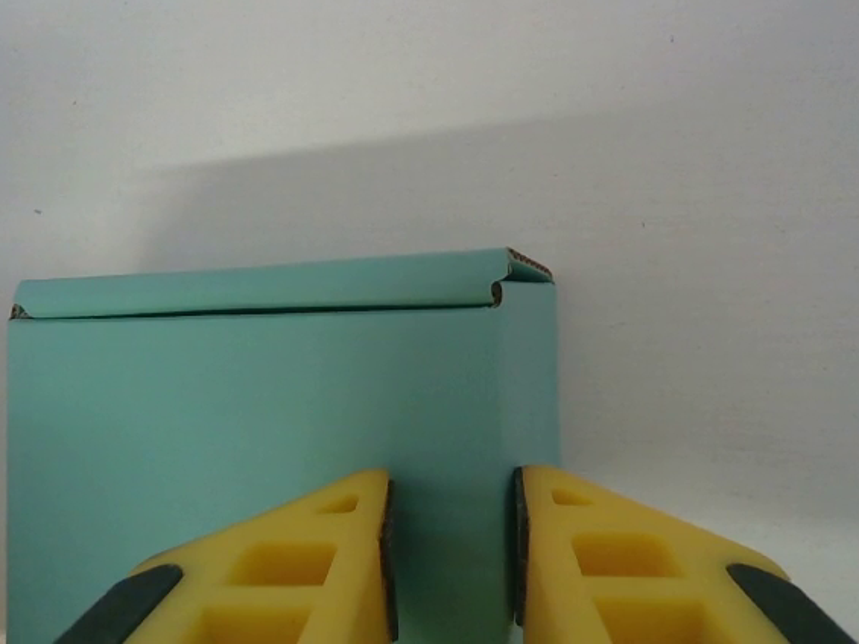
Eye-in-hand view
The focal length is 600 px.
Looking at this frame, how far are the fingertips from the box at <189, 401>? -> roughly 4.9 centimeters
